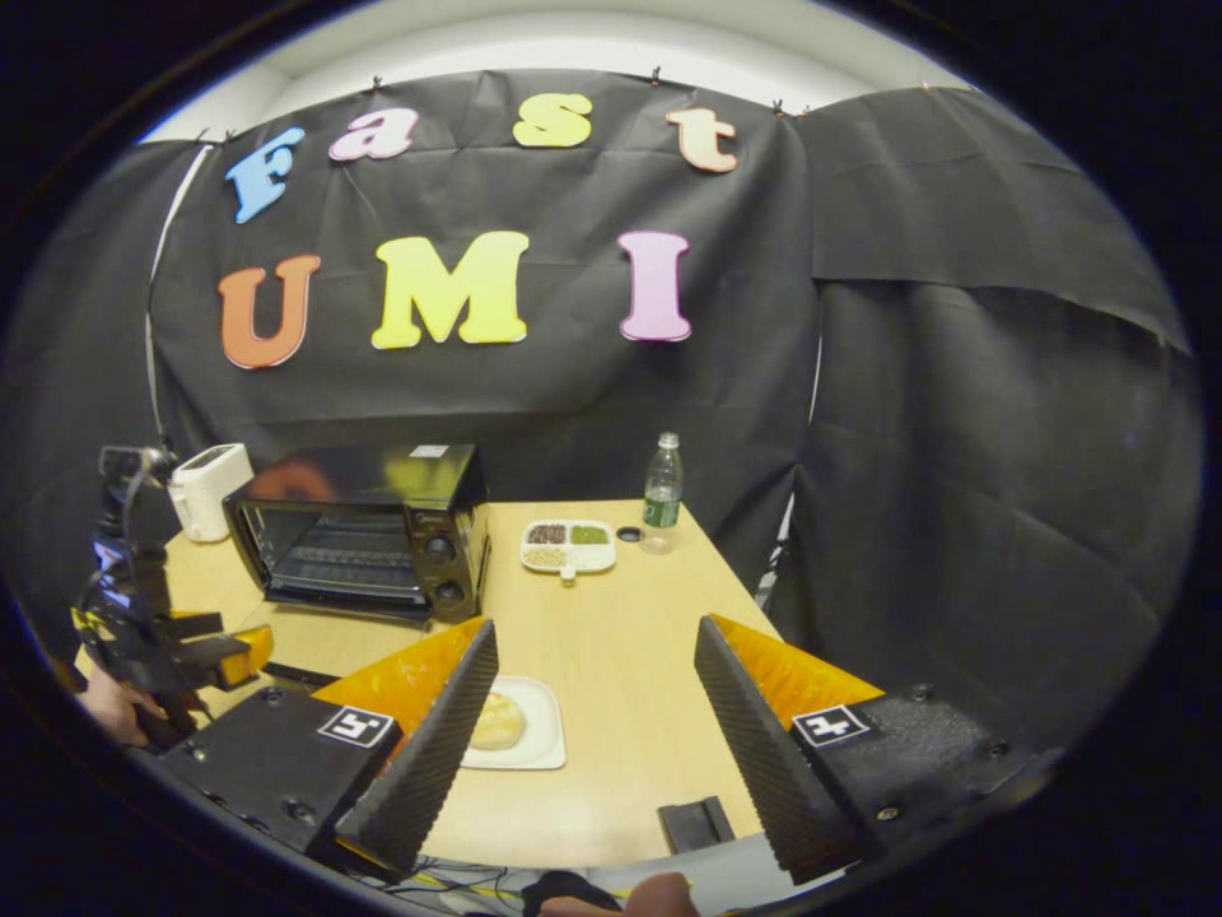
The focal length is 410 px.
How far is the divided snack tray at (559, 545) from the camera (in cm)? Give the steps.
True size ≈ 15.1 cm
Edge pixels: (519, 548), (614, 548)
Apparent size = 614 − 519 = 95 px
Depth = focal length × true size / apparent size = 410 × 15.1 / 95 = 65.2 cm
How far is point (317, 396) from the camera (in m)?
0.791
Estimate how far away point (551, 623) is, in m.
0.498
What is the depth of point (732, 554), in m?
1.100
